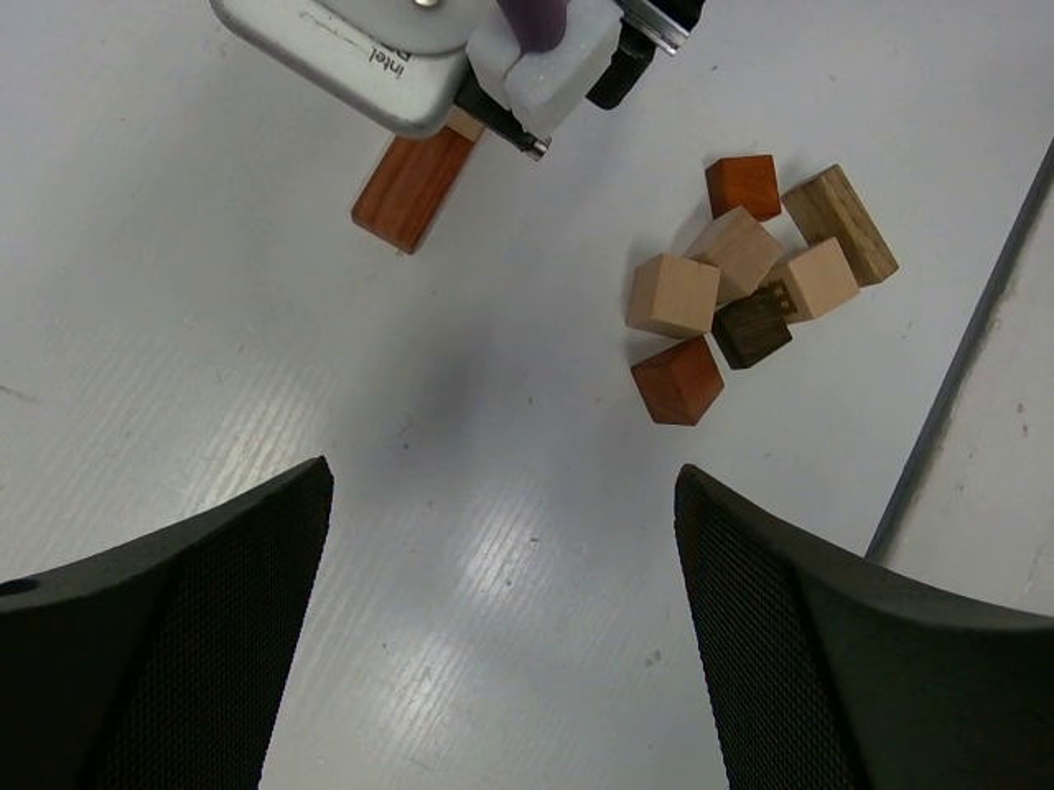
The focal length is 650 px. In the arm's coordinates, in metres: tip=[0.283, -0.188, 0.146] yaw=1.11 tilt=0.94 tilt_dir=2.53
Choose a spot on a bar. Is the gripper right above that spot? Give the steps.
Bar: pixel (415, 188)
Spot straight below the gripper: (448, 451)
Gap right in the picture ~ -0.017 m
Gap up in the picture ~ 0.111 m
Picture right, in the arm's axes = (cos(yaw), sin(yaw)) = (cos(1.11), sin(1.11)) = (0.445, 0.896)
Picture up, in the arm's axes = (-sin(yaw), cos(yaw)) = (-0.896, 0.445)
Move = gap right * picture right + gap up * picture up = -0.017 * (0.445, 0.896) + 0.111 * (-0.896, 0.445) = (-0.107, 0.034) m
Goal = tip + move = (0.283, -0.188) + (-0.107, 0.034) = (0.176, -0.154) m
Distance to move = sqrt((-0.107)**2 + 0.034**2) = 0.112 m
Lined up (within 0.02 m)? 0.112 >= 0.02, so no
